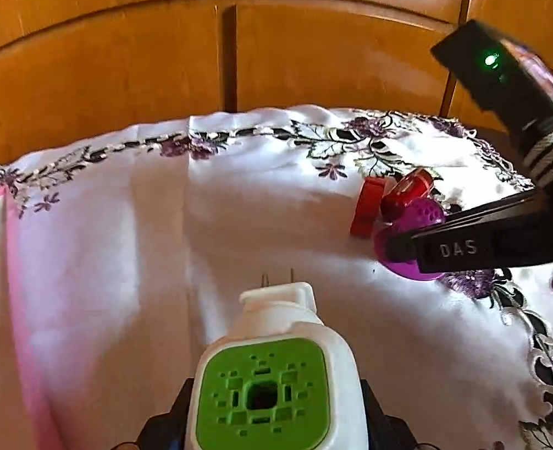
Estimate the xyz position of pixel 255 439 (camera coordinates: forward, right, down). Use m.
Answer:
(0.070, -0.005, 0.051)

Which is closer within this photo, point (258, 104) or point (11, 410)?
point (11, 410)

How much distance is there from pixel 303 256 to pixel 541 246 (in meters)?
0.148

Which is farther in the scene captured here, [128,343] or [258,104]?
[258,104]

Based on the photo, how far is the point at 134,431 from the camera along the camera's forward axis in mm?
118

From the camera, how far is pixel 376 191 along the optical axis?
9.12 inches

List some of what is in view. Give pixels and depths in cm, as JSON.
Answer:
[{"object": "pink tray", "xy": [20, 331], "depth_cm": 14.8}]

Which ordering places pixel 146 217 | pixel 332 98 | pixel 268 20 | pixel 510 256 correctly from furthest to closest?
pixel 332 98, pixel 268 20, pixel 146 217, pixel 510 256

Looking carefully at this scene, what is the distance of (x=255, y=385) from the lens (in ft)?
0.278

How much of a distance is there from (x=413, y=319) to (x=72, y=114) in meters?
0.467

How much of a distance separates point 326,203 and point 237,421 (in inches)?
8.27

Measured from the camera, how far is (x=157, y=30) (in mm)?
366

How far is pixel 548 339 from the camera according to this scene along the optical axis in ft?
0.550

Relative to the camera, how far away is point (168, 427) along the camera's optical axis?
78mm

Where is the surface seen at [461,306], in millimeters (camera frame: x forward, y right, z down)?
(189, 119, 47)

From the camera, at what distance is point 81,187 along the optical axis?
272 millimetres

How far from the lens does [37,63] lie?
1.071 ft

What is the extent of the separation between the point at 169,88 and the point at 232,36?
109 mm
